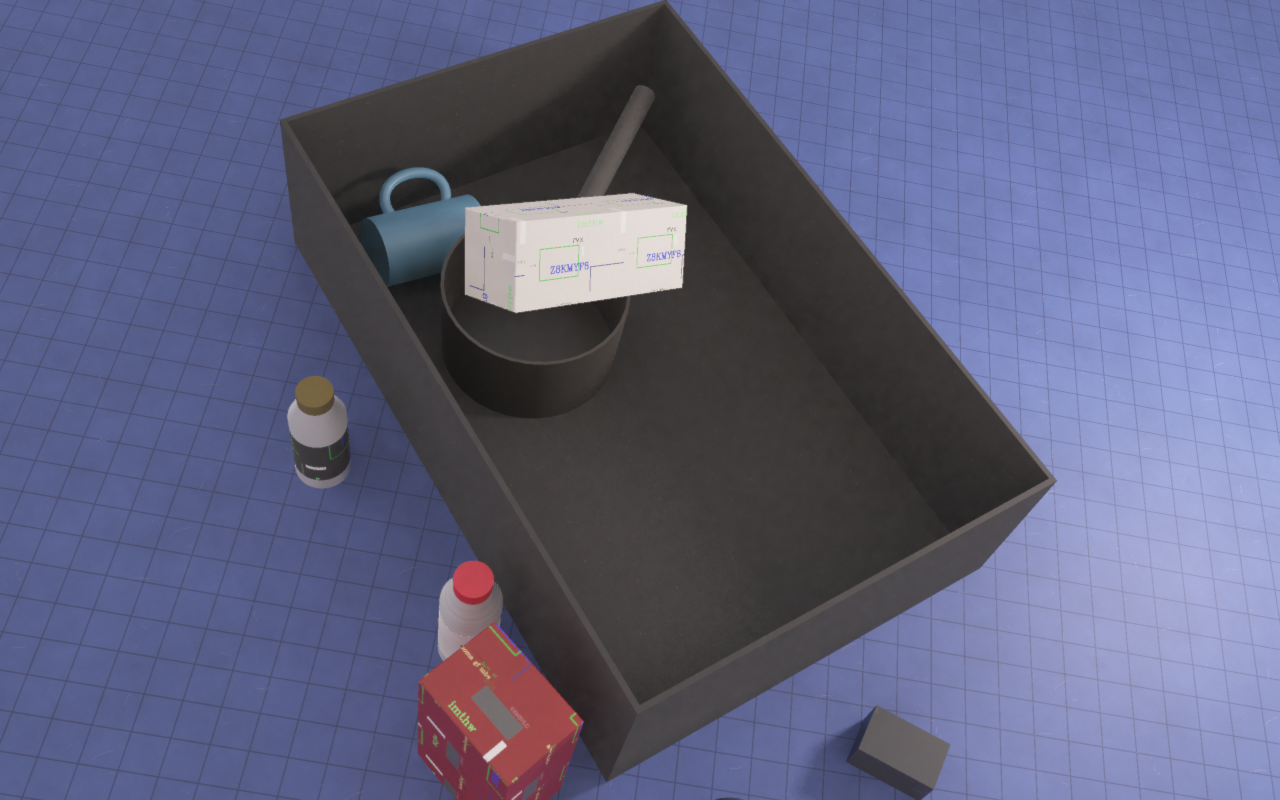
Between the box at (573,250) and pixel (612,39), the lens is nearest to the box at (573,250).
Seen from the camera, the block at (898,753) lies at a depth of 1048 mm.
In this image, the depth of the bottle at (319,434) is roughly 1062 mm.
